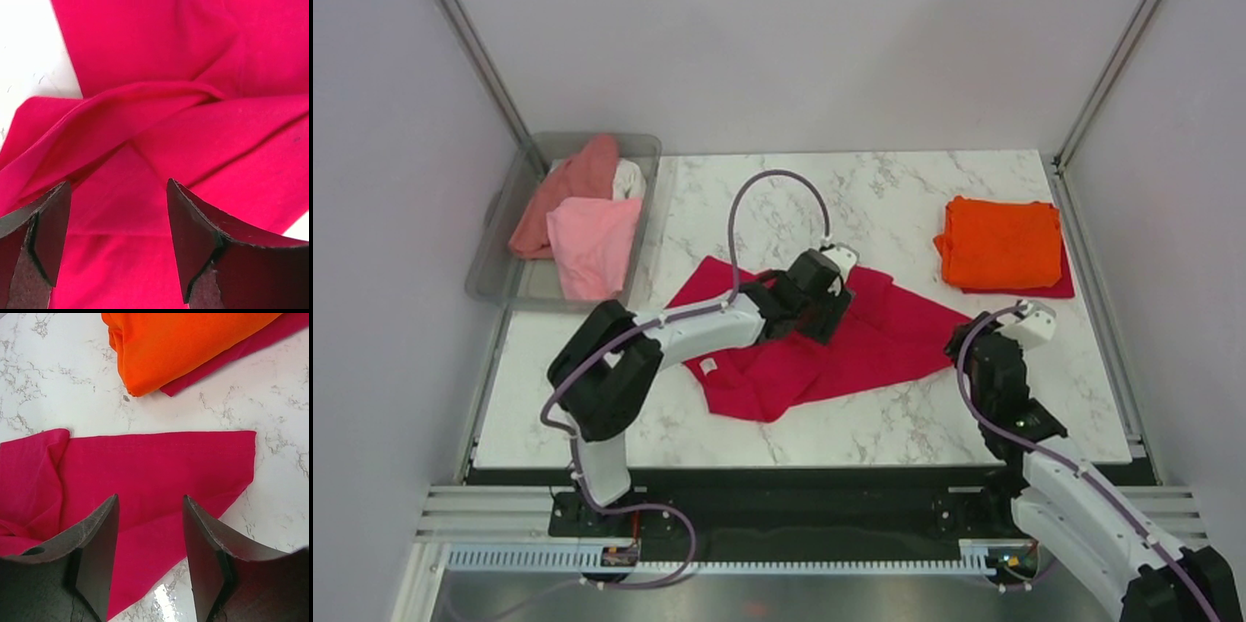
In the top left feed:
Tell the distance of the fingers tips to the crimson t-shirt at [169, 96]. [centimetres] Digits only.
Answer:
6.2
